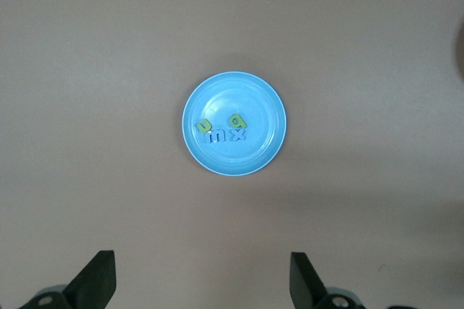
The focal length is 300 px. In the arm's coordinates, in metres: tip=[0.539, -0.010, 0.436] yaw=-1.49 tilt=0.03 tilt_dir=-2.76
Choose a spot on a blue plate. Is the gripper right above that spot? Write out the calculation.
Blue plate: pixel (234, 133)
Going straight down, the gripper lands at: (214, 163)
Offset right in the image ≈ 0.041 m
Offset up in the image ≈ 0.058 m
Image right, in the arm's axes = (cos(yaw), sin(yaw)) = (cos(-1.49), sin(-1.49)) = (0.081, -0.997)
Image up, in the arm's axes = (-sin(yaw), cos(yaw)) = (0.997, 0.081)
Move = offset right × image right + offset up × image up = 0.041 × (0.081, -0.997) + 0.058 × (0.997, 0.081) = (0.061, -0.036) m
Target = tip + move = (0.539, -0.010) + (0.061, -0.036) = (0.600, -0.046) m
Length of the move = √(0.061² + (-0.036)²) = 0.071 m
Lined up (within 0.02 m)? 0.071 ≥ 0.02, so no
